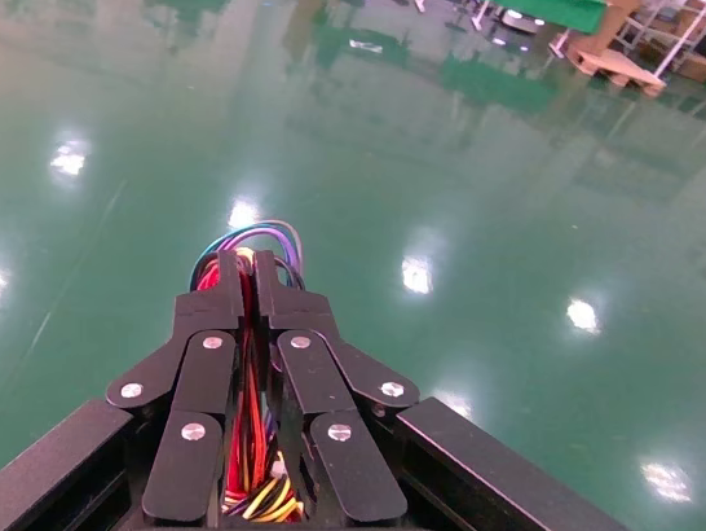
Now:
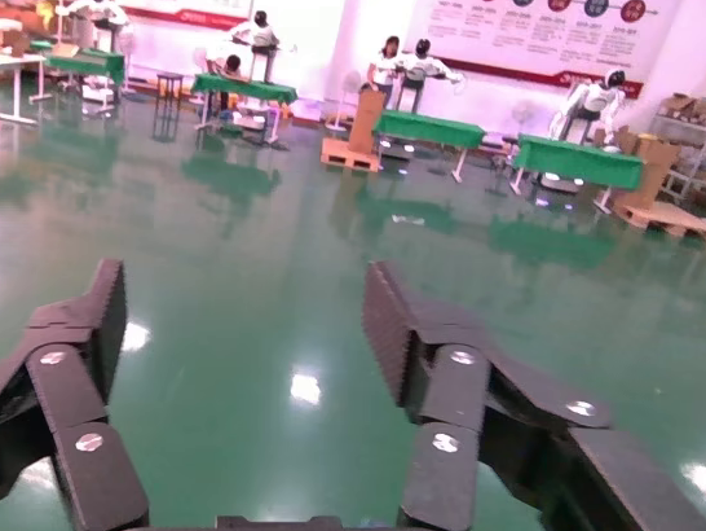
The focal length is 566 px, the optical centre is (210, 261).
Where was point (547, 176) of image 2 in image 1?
[510, 13]
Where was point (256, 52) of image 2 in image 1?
out of view
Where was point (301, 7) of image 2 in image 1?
out of view
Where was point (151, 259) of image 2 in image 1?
[90, 69]
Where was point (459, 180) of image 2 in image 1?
[422, 10]
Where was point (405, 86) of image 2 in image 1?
out of view
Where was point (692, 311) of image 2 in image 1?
[616, 159]
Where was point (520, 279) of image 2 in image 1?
[462, 120]
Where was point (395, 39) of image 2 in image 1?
out of view
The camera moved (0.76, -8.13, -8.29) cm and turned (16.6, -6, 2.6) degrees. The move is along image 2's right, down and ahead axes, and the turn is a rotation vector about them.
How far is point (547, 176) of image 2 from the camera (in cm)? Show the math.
Same point in image 1: (510, 13)
Lens distortion: small
Corrected for the turn = (510, 13) rotated by (-16.6, 6, -2.6) degrees = (553, 168)
Disparity in y = 168 - 176 = -8 px, too small to triangulate
Depth: about 677.3 cm
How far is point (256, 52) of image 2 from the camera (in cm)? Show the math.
Same point in image 1: out of view, so can't triangulate
Depth: about 737.0 cm
